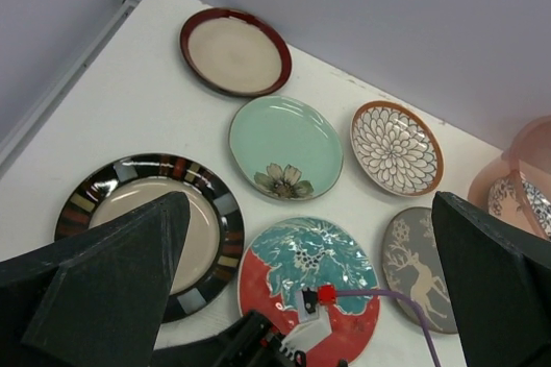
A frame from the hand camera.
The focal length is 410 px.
Which side edge of the frame is the black-striped plate near x=131, y=170 closest to: right or left? left
Would tapping the black-striped plate near x=131, y=170 from the right move it closer to the middle of the image? no
